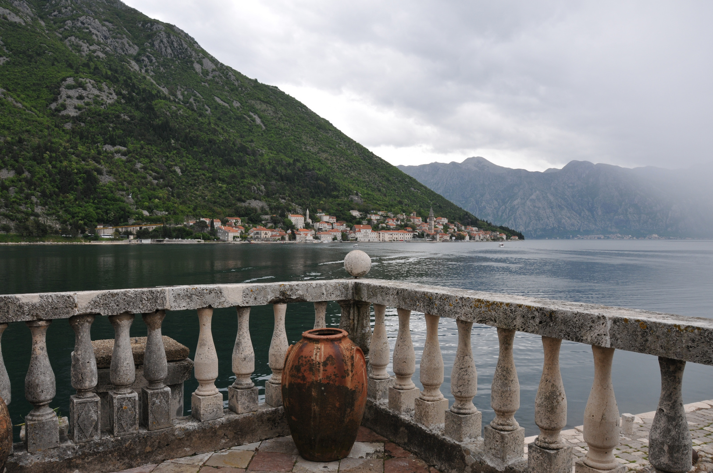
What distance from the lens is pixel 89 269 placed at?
163 ft

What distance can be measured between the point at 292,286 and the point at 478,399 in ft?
37.1

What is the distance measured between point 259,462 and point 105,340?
2309 mm

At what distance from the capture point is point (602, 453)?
2.24 meters

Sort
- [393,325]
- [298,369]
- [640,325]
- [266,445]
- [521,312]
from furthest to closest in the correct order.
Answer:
[393,325]
[266,445]
[298,369]
[521,312]
[640,325]

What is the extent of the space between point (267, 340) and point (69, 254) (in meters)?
68.1

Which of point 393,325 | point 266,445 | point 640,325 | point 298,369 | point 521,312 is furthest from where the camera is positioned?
point 393,325

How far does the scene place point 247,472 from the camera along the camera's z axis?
3.16 metres

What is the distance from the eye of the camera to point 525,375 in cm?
1566

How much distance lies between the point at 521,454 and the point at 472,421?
39 centimetres

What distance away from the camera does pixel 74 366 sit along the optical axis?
121 inches

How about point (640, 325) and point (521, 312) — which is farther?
point (521, 312)

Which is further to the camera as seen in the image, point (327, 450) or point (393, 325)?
point (393, 325)

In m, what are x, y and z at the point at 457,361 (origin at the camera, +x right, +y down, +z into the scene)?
(0.73, 0.90, 3.05)

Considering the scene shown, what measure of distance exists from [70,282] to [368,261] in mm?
43350

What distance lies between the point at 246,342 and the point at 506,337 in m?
2.15

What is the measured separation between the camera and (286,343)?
384 cm

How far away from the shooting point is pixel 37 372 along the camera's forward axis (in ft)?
9.60

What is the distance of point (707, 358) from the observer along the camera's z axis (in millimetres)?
1809

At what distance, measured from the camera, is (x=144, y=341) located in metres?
4.62

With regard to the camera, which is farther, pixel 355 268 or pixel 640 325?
pixel 355 268

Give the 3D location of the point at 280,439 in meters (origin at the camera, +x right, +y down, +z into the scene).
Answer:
(-0.68, 1.82, 3.80)

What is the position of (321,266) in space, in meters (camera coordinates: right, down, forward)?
(-4.84, 4.18, 58.31)
